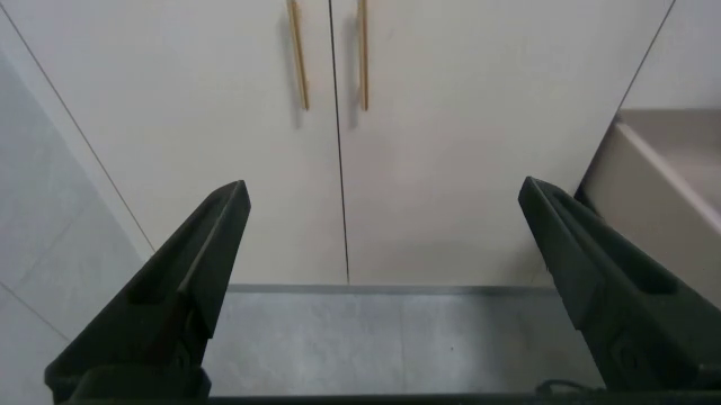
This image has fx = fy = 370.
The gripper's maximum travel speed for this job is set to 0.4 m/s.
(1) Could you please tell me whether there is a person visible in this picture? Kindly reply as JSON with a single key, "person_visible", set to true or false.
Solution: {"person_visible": false}
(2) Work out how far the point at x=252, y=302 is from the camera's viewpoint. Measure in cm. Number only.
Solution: 95.9
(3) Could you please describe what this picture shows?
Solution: Two dark gripper fingers are in the foreground, facing a pair of closed white cabinet doors with thin gold-toned vertical handles above a grey floor, with a pale open drawer or box-like shape at the right.
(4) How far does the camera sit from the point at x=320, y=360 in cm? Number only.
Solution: 84.0
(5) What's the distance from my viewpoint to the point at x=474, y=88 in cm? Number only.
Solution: 51.2
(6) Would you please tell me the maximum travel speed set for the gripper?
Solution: It is 0.4 m/s.
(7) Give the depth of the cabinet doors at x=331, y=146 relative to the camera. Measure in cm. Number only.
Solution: 58.4
